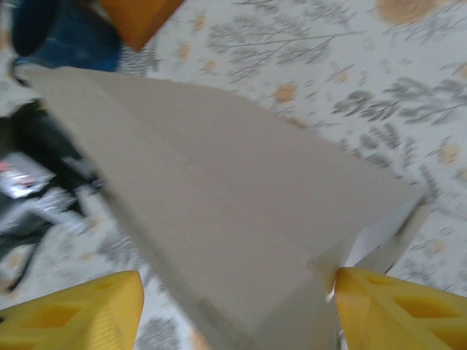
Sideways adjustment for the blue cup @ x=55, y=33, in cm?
Left 17.9 cm
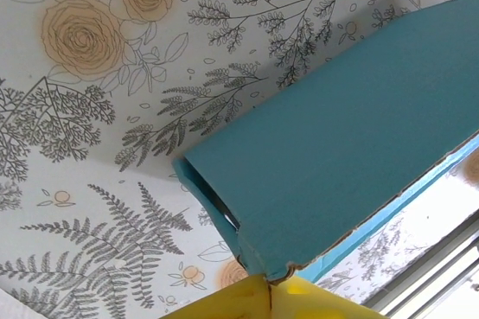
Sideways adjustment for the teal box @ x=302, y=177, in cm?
Right 1.0 cm
